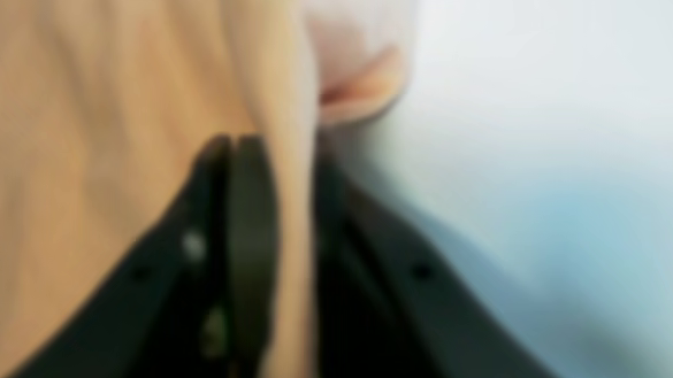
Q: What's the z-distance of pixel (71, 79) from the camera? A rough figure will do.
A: 15cm
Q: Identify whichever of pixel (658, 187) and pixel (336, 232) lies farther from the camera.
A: Pixel (658, 187)
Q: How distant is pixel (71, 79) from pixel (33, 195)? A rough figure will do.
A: 3cm
